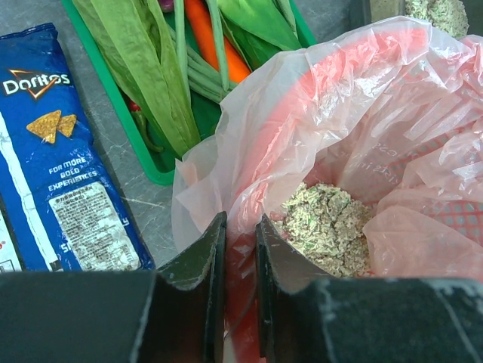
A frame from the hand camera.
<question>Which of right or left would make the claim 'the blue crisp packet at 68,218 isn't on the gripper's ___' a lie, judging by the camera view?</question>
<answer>left</answer>
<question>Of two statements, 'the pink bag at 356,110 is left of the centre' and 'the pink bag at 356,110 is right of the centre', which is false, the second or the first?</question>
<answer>the first</answer>
